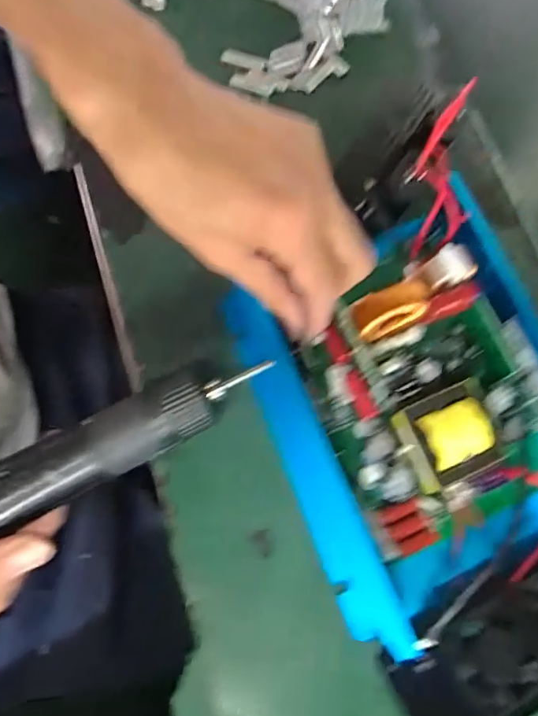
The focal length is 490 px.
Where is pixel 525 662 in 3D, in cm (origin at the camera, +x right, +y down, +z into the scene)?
(11.7, 13.7, 20.7)

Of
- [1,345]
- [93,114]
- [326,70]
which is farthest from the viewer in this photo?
[1,345]

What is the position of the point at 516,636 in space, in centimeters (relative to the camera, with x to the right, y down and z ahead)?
(11.6, 12.9, 21.4)

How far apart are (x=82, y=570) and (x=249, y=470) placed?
203 mm

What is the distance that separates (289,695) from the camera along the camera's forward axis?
0.258 metres

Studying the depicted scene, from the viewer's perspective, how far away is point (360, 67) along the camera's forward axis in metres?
0.359

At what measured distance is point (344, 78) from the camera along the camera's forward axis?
1.184 feet

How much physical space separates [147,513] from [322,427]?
0.251m

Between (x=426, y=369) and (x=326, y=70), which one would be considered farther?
(x=326, y=70)

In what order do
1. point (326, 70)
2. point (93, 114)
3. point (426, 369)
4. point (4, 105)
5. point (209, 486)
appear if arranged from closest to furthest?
point (93, 114) < point (426, 369) < point (209, 486) < point (326, 70) < point (4, 105)

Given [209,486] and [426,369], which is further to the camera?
[209,486]

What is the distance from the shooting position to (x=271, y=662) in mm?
263

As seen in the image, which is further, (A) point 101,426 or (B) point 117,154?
(A) point 101,426

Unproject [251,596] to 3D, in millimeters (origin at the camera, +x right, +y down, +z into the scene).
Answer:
(-6, 128, 271)

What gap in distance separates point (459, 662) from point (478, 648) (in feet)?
0.036

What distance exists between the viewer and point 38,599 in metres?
0.397

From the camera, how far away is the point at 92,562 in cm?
41.5

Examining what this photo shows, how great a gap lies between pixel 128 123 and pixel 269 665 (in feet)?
0.879

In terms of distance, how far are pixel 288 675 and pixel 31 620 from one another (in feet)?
0.746

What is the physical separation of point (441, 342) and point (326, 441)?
0.091m

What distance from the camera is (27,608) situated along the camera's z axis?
1.294 ft

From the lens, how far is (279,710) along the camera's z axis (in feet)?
0.845

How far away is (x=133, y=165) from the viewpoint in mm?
210
